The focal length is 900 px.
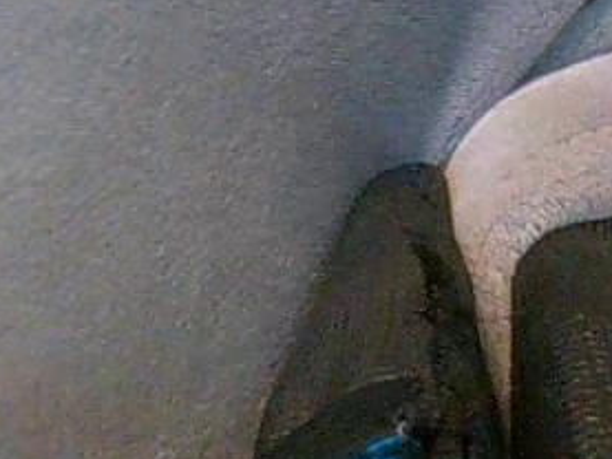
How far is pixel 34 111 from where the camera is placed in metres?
0.08

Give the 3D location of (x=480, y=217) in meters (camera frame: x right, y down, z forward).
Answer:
(0.016, -0.001, 0.081)

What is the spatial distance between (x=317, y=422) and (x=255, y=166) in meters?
0.03

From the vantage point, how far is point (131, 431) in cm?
8.4

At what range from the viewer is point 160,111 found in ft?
0.28

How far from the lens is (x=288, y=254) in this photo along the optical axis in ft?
0.29

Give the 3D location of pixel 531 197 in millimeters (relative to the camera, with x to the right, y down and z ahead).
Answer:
(21, -3, 81)

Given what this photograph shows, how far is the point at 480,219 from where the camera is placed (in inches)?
3.18

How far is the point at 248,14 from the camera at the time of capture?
0.281ft

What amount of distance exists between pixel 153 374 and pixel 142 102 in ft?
0.08

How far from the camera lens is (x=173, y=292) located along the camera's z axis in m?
0.09

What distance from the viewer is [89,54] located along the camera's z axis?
0.266ft

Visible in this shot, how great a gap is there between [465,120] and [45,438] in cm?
5.1

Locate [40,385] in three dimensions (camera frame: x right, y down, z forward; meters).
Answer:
(-0.022, 0.013, 0.080)

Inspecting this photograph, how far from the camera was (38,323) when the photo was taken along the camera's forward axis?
0.263 ft

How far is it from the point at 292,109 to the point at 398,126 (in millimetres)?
12
